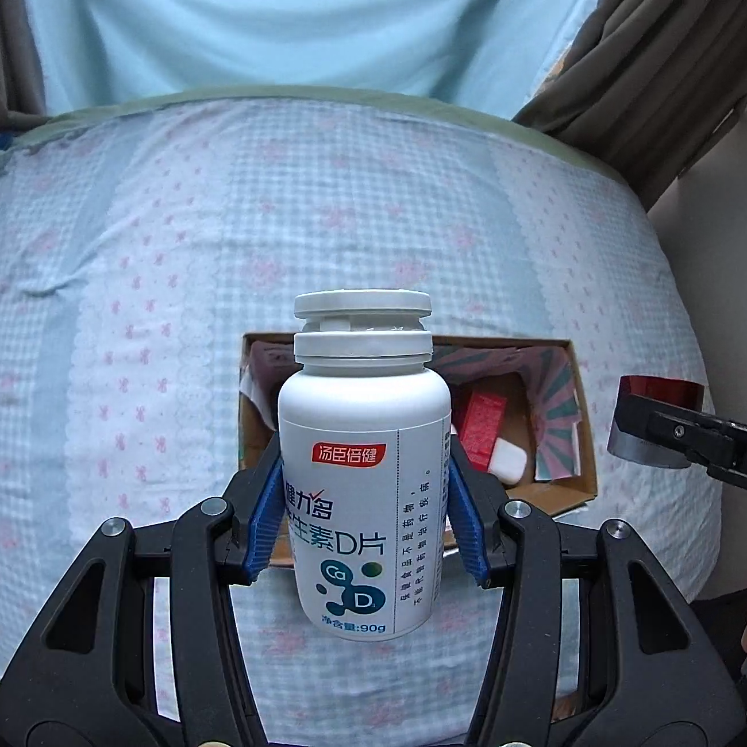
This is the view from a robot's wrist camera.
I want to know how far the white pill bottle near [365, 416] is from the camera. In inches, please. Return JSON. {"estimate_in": 2.8}
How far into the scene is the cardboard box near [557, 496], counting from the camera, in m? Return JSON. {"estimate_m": 0.282}
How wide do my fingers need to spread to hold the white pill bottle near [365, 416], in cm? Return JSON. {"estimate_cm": 3.9}
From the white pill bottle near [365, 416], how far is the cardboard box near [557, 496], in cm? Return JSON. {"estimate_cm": 30.3}
